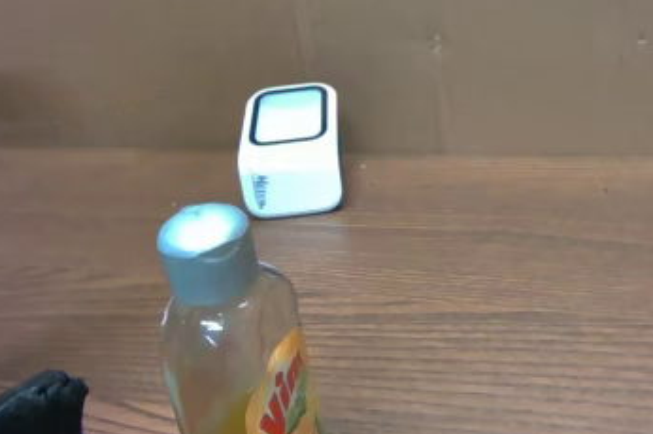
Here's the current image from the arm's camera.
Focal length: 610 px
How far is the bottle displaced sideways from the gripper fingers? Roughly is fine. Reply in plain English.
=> Relative to the jaws, the side-to-side position of the bottle is 6 centimetres left.
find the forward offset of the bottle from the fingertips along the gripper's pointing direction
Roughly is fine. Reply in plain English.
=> Projected onto the approach axis, the distance from the fingertips to the bottle comes to 9 centimetres.
